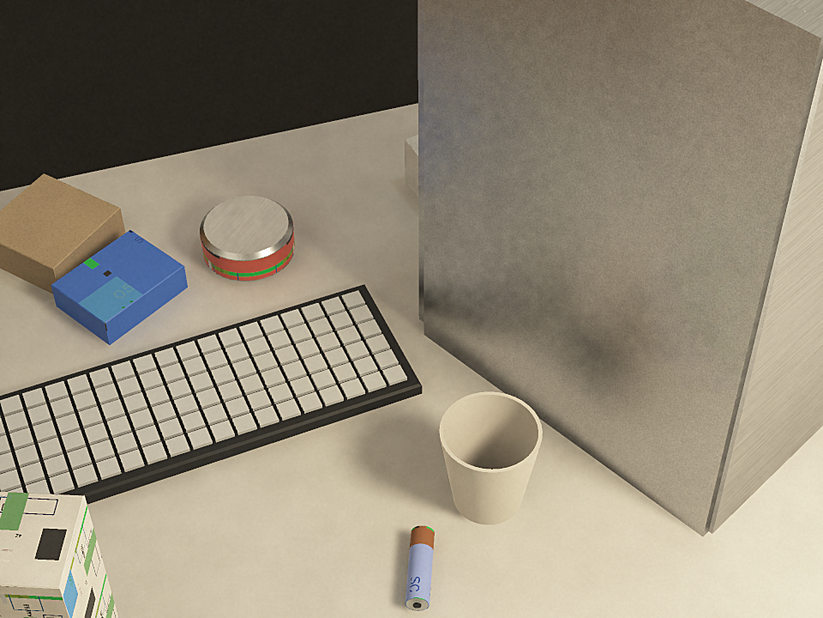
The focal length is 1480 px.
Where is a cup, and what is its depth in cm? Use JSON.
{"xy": [490, 445], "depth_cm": 117.4}
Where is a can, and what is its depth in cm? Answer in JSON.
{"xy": [247, 238], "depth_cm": 133.2}
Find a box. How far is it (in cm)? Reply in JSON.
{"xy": [54, 231], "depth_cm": 133.6}
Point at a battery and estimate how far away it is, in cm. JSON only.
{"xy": [419, 568], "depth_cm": 110.9}
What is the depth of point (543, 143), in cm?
103.2
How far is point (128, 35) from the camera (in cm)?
176.4
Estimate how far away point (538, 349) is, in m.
1.176
